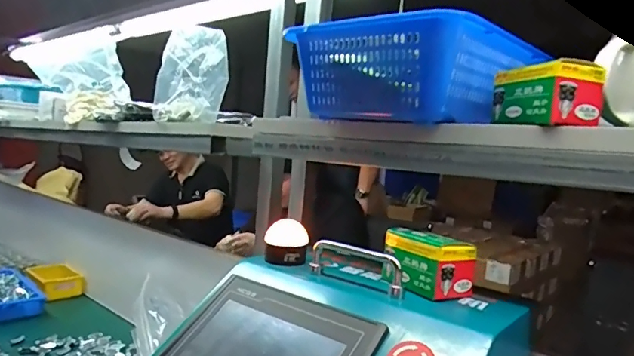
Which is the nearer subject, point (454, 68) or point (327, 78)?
point (454, 68)

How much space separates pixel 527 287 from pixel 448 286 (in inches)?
78.77

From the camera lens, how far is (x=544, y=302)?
2.402 m

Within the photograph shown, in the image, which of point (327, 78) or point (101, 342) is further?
point (101, 342)

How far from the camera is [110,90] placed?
3.520ft

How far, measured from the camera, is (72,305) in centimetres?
116.0

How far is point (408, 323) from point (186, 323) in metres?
0.233

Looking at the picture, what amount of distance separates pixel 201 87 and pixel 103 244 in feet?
2.817

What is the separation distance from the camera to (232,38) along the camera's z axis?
2.788ft

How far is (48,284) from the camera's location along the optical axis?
1.181 metres

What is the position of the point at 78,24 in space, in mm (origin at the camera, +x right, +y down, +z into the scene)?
(-1018, -655, 1998)

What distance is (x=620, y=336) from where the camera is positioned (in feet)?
4.039

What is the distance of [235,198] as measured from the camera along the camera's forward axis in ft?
7.217

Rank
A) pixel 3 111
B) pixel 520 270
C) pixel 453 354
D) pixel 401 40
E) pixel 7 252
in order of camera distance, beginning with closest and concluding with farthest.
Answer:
pixel 453 354 < pixel 401 40 < pixel 3 111 < pixel 7 252 < pixel 520 270

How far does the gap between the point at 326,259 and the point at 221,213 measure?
1.727 meters

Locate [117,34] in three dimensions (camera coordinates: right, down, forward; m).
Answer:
(-0.704, -0.507, 1.652)

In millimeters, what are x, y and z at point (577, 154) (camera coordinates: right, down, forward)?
(214, -20, 384)

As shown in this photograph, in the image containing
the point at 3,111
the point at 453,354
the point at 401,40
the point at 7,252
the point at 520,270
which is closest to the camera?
the point at 453,354

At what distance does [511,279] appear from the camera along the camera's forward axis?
2023 mm

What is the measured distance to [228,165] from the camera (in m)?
2.393

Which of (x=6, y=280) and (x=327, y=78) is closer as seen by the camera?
(x=327, y=78)

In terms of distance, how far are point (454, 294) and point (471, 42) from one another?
9.37 inches

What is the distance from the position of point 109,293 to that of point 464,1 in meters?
1.263
